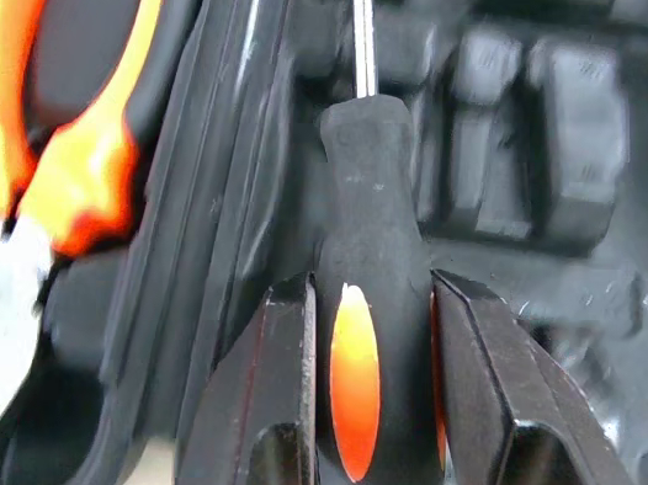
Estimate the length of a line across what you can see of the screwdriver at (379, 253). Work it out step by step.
Real size ≈ 1.9 cm
Endpoints: (319, 255), (425, 253)
Size in pixels = √((425 − 319)² + (255 − 253)²) = 106 px
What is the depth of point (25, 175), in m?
0.101
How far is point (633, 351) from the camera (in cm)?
11.3
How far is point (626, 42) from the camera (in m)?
0.134
